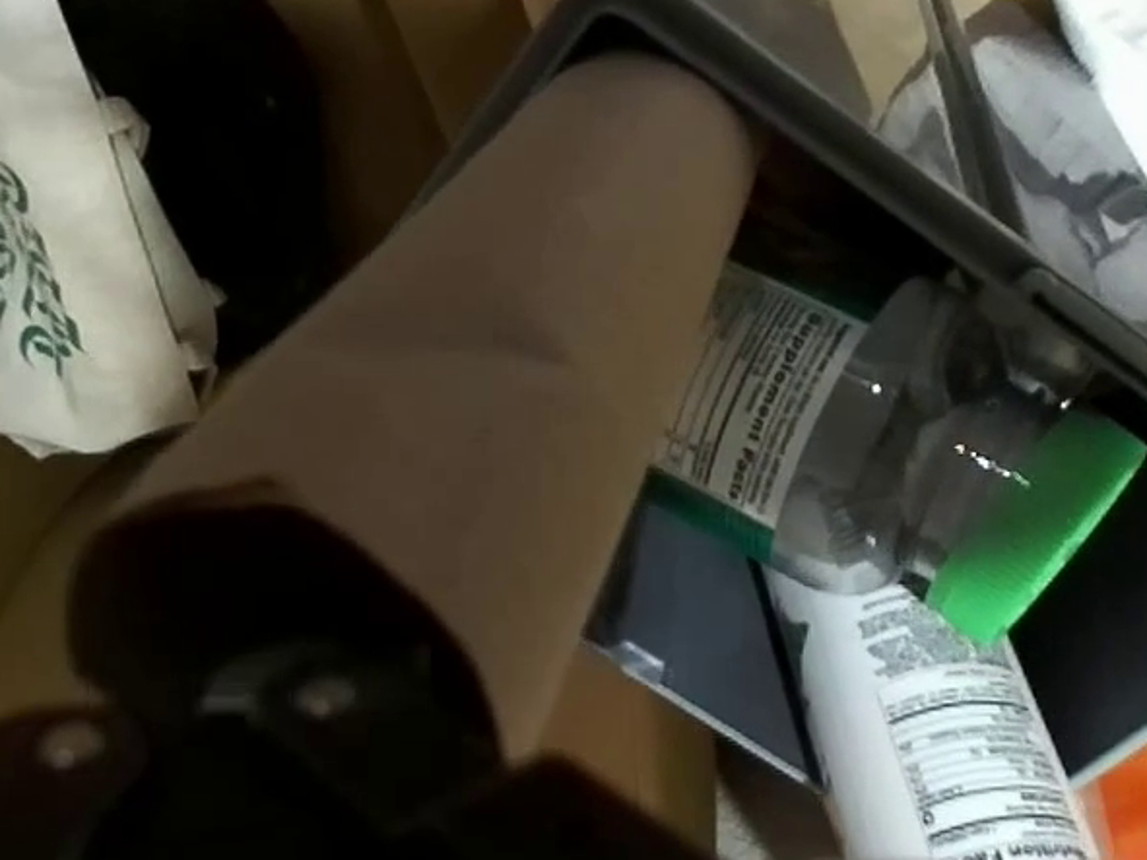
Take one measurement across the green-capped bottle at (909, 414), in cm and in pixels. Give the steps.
Physical size ≈ 7.2 cm
Edges: (825, 589), (966, 297)
Size in pixels = sqrt((966 - 825)^2 + (589 - 297)^2) = 324 px
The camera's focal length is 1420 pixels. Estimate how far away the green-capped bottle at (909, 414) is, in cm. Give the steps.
Distance from the camera = focal length * physical size / size in pixels = 1420 * 7.2 / 324 = 31.6 cm
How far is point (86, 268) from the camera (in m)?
0.951
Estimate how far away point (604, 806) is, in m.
0.094
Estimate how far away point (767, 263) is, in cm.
33.2
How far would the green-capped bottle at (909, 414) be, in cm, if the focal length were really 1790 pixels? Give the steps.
Distance from the camera = focal length * physical size / size in pixels = 1790 * 7.2 / 324 = 39.8 cm
